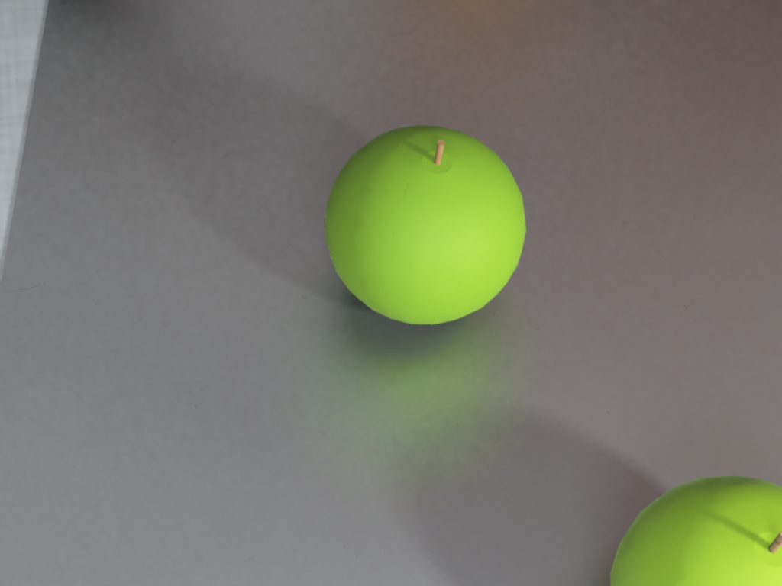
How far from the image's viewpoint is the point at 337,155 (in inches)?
21.39

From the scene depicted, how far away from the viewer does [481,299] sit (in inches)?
18.33

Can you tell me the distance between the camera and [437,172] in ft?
1.48

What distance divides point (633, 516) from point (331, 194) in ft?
0.52

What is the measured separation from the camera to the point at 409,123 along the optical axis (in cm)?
55.9

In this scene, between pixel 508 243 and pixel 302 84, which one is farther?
pixel 302 84

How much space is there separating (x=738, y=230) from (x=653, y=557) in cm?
20.3

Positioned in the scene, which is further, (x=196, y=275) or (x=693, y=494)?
(x=196, y=275)

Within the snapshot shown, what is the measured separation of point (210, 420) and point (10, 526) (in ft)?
0.25

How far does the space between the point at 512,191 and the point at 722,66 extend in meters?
0.19

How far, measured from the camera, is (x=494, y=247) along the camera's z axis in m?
0.45

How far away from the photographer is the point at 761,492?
0.39 m

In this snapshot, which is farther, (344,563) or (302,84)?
(302,84)

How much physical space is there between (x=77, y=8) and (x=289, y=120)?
116mm

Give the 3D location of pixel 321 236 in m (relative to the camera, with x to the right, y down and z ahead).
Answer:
(-0.028, -0.023, 0.516)

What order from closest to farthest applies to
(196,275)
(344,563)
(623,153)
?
1. (344,563)
2. (196,275)
3. (623,153)

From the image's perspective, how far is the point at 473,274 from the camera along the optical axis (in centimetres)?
45.2

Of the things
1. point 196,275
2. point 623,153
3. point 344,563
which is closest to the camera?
point 344,563

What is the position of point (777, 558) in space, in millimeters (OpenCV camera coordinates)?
(112, 77, 371)

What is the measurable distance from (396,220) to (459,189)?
25 millimetres

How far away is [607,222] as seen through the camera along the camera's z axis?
53.7 centimetres

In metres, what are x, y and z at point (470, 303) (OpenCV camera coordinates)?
(0.029, 0.004, 0.463)

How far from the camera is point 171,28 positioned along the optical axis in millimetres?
579
